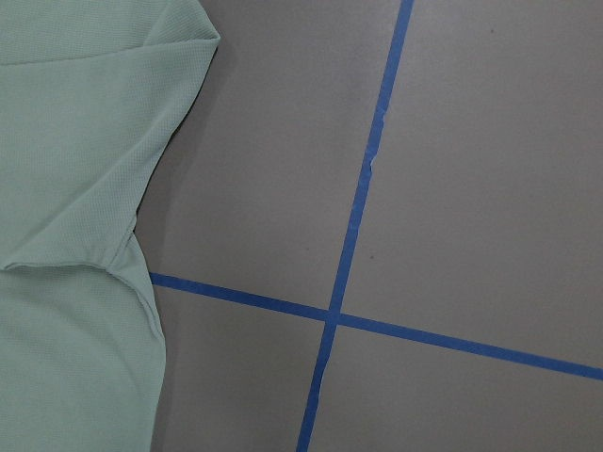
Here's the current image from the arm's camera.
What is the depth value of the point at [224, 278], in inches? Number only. 14.4
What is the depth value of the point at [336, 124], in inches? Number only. 14.4
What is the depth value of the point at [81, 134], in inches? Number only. 14.1
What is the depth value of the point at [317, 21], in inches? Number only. 14.3
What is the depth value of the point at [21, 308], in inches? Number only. 14.1
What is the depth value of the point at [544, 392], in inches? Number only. 14.8
